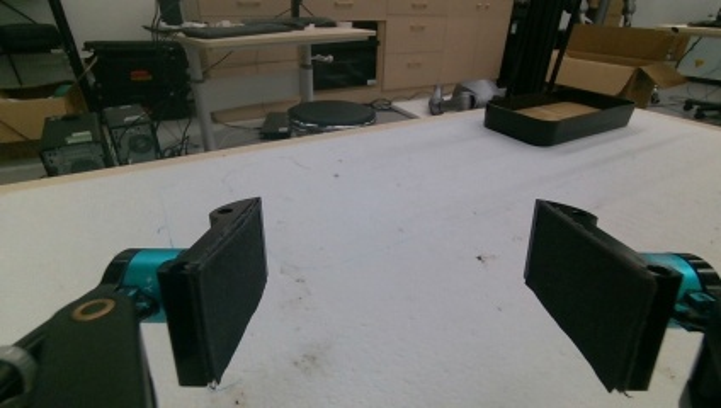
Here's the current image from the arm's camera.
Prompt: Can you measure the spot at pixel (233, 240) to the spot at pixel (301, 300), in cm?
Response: 11.8 cm

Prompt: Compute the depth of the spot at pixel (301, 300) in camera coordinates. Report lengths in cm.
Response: 18.9 cm

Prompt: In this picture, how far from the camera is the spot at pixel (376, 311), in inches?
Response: 7.2 in

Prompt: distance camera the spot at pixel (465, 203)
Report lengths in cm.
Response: 29.7 cm

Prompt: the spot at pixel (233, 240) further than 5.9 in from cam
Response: no

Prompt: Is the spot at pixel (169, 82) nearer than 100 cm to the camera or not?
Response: no

